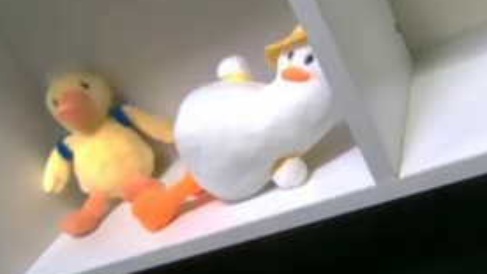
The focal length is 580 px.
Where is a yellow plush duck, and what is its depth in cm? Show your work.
Location: (103, 145)
Opposite edges: (51, 152), (151, 156)
Size in pixels = sqrt((151 - 51)**2 + (156 - 152)**2) = 100 px
Real size ~ 8.3 cm
Depth = focal length * real size / size in pixels = 580 * 8.3 / 100 = 48.1 cm
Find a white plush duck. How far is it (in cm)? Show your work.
Location: (253, 124)
Opposite edges: (203, 86), (251, 194)
Size in pixels = sqrt((251 - 203)**2 + (194 - 86)**2) = 118 px
Real size ~ 7.4 cm
Depth = focal length * real size / size in pixels = 580 * 7.4 / 118 = 36.4 cm
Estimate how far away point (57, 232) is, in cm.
48.1
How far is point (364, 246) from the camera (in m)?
0.434
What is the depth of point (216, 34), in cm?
45.7
